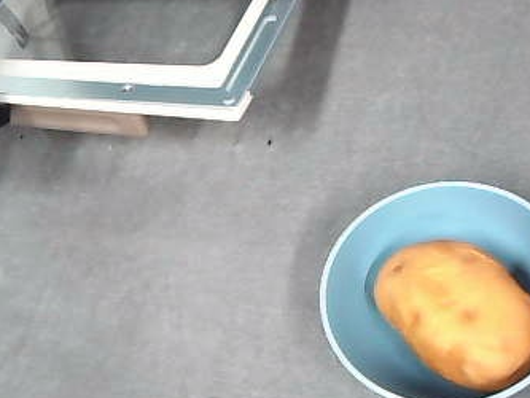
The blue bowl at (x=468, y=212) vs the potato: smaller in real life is the potato.
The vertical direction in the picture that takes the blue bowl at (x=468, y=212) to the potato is down.
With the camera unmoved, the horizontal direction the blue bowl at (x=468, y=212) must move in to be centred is left.
